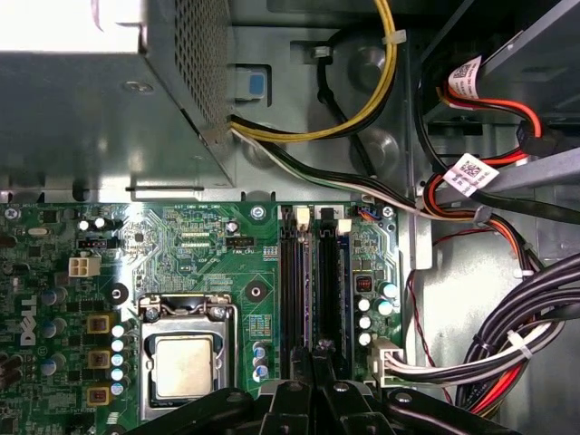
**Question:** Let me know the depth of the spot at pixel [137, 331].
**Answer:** About 19.1cm

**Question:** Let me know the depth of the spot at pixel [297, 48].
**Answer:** About 21.8cm

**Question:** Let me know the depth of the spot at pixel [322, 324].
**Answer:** About 19.2cm

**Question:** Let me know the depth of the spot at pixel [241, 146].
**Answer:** About 21.2cm

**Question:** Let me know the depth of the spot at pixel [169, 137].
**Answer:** About 10.7cm

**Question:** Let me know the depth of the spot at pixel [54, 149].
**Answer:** About 12.0cm

